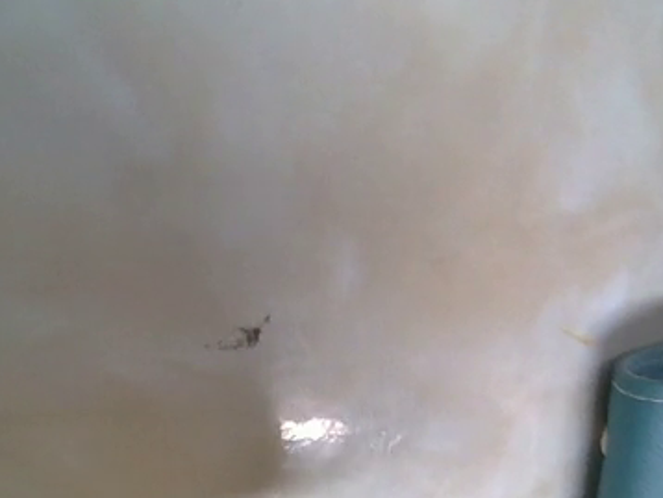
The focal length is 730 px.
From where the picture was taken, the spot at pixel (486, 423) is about 121 mm away.
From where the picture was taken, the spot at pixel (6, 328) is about 79 mm away.
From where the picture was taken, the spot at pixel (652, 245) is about 132 mm away.
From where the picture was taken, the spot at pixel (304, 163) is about 94 mm away.
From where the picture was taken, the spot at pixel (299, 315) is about 98 mm away.
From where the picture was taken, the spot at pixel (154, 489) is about 92 mm away.
